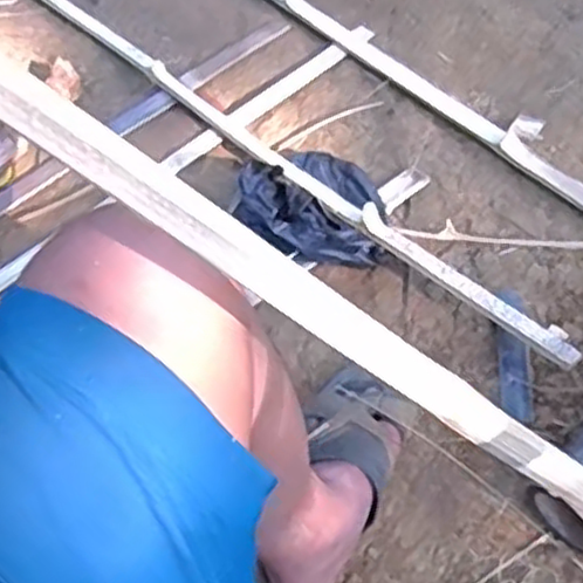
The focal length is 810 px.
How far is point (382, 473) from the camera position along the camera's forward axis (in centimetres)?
82.3

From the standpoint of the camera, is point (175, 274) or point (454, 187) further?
point (454, 187)

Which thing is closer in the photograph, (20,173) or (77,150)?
(77,150)

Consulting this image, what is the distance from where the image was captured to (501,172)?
1079 millimetres

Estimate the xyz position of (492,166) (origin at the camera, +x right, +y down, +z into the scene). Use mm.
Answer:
(273, -169, 1087)

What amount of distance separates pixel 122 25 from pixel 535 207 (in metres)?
0.764

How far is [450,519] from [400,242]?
0.326 m

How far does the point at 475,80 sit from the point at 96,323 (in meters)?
0.920

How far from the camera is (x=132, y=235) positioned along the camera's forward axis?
45.1 centimetres

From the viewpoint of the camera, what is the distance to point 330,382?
927 mm

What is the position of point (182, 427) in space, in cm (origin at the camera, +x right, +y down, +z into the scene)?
(-5.7, 7.2, 43.3)

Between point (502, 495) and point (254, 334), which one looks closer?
point (254, 334)

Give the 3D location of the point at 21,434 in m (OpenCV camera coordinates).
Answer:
(-0.134, 0.071, 0.415)

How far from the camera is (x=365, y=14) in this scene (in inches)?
51.00

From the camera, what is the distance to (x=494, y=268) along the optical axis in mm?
992

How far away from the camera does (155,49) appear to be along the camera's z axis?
1307 mm

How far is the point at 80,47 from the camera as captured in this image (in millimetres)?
1364

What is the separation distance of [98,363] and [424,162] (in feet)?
2.516

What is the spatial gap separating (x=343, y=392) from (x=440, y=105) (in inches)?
18.61

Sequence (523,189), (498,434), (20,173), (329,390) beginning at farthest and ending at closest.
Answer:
(20,173)
(523,189)
(329,390)
(498,434)

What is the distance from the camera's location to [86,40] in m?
1.371

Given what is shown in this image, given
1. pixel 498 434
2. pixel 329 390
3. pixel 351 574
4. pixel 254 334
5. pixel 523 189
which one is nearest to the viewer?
pixel 498 434

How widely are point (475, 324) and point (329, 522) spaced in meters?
0.339
